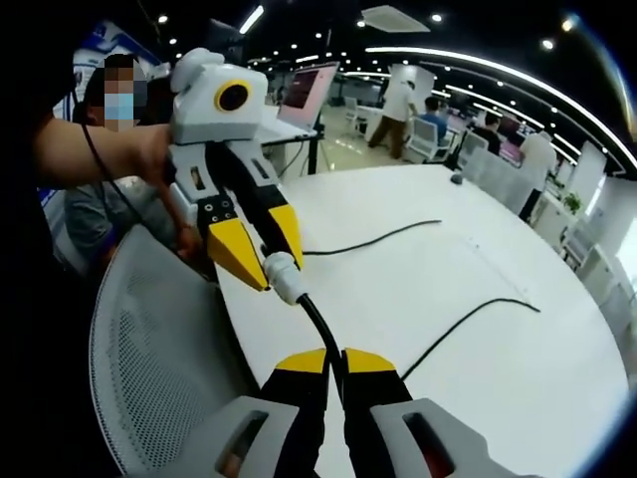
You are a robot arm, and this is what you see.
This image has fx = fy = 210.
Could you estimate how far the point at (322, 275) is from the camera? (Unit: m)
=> That's 0.38 metres.
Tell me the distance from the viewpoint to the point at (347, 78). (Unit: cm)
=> Roughly 442 centimetres from the viewpoint.
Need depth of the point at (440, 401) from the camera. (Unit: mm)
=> Somewhere near 212 millimetres.
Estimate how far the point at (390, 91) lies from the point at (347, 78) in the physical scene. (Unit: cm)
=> About 269 centimetres.
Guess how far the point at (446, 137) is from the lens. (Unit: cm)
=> About 265 centimetres from the camera.
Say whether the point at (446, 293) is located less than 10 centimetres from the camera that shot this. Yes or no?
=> No
